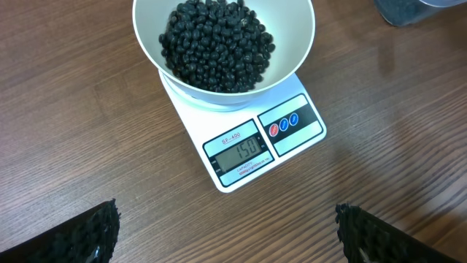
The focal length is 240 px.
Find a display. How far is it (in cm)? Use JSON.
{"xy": [246, 149], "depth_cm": 27.4}
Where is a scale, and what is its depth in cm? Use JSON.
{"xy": [249, 135], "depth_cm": 27.6}
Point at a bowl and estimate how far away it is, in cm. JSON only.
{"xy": [286, 17], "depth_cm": 26.3}
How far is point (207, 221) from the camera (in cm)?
26.8
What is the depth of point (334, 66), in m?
0.334
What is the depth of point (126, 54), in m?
0.308
